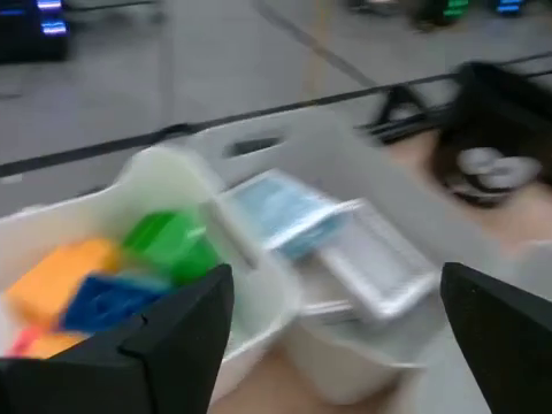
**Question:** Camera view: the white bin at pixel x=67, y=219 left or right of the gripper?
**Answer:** left

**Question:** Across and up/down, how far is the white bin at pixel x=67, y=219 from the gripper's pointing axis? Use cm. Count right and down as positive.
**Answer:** [-14.9, 2.4]

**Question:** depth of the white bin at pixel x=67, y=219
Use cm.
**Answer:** 21.8

